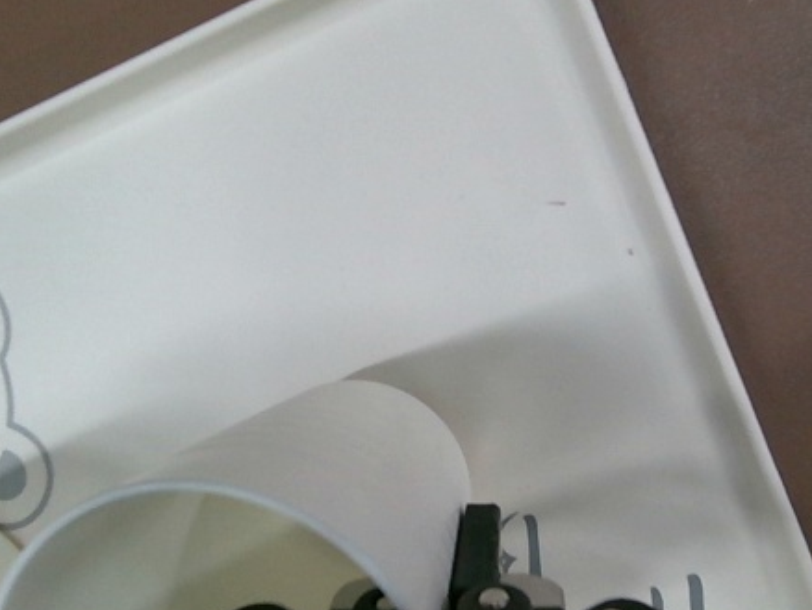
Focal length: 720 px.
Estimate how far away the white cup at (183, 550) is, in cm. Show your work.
Physical size ≈ 7.2 cm
Endpoints: (25, 552), (453, 547)
Size in pixels = sqrt((453 - 25)^2 + (552 - 547)^2) = 428 px
Distance from the camera = focal length * physical size / size in pixels = 720 * 7.2 / 428 = 12.1 cm
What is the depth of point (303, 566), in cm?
17.8
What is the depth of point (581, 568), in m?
0.19
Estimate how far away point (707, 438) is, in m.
0.18
